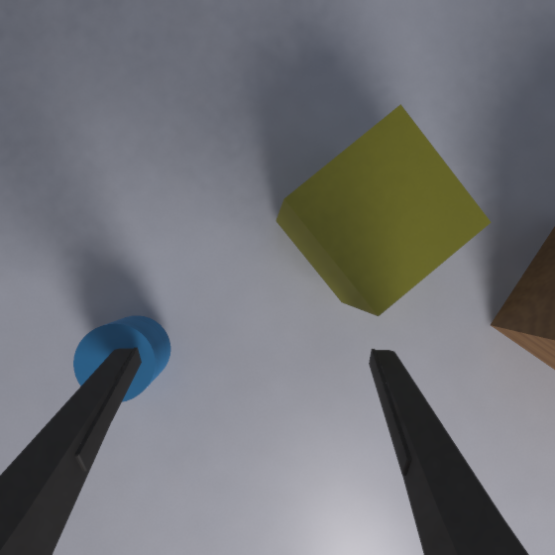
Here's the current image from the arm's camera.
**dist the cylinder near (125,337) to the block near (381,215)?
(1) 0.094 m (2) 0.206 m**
1

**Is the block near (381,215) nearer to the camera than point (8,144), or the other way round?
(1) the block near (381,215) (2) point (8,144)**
1

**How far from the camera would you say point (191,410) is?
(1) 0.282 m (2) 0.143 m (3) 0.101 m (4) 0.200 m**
2

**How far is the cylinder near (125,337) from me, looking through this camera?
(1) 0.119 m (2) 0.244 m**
1

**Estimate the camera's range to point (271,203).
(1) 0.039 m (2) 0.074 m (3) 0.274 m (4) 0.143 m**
4

